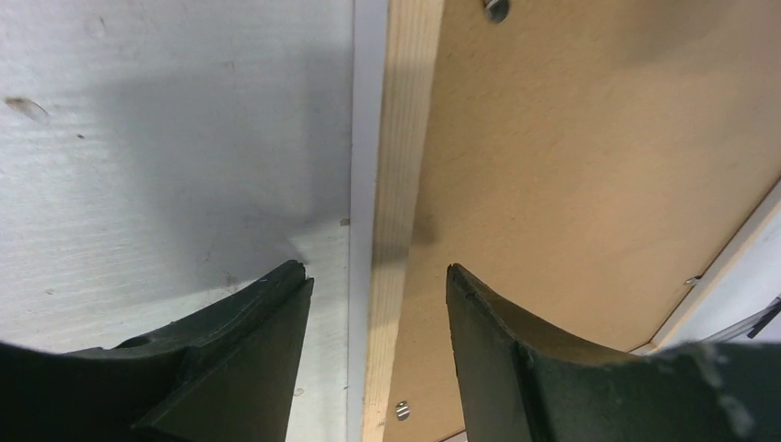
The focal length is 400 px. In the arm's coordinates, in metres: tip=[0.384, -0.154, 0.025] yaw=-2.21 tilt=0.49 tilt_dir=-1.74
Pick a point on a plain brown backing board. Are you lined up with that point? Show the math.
Plain brown backing board: at (600, 172)
Where the gripper would land: (374, 271)
Gap right in the picture ≈ 0.120 m
Gap up in the picture ≈ 0.008 m
Picture right, in the arm's axes = (cos(yaw), sin(yaw)) = (cos(-2.21), sin(-2.21)) = (-0.597, -0.803)
Picture up, in the arm's axes = (-sin(yaw), cos(yaw)) = (0.803, -0.597)
Move = gap right · picture right + gap up · picture up = 0.120 · (-0.597, -0.803) + 0.008 · (0.803, -0.597) = (-0.065, -0.101) m
New position = tip + move = (0.384, -0.154) + (-0.065, -0.101) = (0.319, -0.255) m
Distance to move = √((-0.065)² + (-0.101)²) = 0.120 m
Lined up (within 0.02 m)? 0.120 ≥ 0.02, so no
